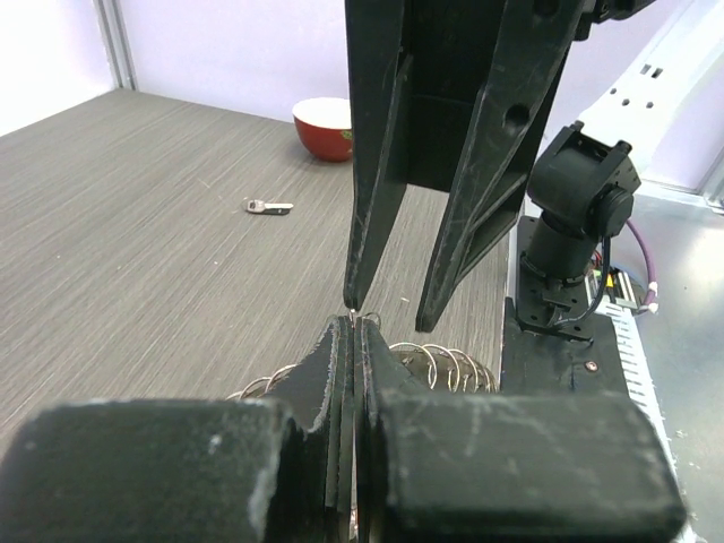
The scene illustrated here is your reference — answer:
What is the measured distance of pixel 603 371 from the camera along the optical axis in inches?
14.93

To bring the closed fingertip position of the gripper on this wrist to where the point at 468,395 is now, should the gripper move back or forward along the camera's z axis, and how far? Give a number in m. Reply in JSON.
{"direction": "back", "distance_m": 0.114}

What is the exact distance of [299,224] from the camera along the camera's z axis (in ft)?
1.679

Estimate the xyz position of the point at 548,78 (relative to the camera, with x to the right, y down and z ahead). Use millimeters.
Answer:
(57, -61, 137)

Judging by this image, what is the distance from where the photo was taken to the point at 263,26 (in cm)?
69.5

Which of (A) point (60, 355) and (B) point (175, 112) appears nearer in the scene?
(A) point (60, 355)

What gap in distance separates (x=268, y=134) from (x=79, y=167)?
0.265 m

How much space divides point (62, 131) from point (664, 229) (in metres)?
0.846

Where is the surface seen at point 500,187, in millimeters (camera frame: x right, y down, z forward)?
(54, -34, 175)

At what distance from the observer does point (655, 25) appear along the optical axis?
576 mm

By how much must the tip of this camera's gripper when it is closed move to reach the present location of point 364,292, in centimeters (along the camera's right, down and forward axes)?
(0.4, -1.1, 2.6)

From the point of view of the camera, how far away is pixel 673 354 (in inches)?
15.93

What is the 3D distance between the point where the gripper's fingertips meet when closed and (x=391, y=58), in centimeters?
9.2

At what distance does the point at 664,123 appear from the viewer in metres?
0.360

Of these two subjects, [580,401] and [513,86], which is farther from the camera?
[513,86]

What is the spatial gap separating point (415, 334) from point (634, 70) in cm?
29.1

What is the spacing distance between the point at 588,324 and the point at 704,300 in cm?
16.1

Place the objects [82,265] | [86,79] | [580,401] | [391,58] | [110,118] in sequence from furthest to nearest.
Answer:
[86,79], [110,118], [82,265], [391,58], [580,401]

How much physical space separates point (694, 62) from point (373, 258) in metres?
0.347

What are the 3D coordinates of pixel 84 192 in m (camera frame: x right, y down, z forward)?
(-0.331, -0.096, 0.522)

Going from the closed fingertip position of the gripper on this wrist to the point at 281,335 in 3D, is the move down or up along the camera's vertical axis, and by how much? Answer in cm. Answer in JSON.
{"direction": "down", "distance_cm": 3.5}

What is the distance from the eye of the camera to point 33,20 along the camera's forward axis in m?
0.648

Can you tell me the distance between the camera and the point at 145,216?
1.627ft

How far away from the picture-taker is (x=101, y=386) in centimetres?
32.8

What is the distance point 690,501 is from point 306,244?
388 millimetres

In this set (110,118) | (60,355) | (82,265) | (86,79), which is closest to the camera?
(60,355)

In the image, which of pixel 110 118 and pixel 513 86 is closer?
pixel 513 86
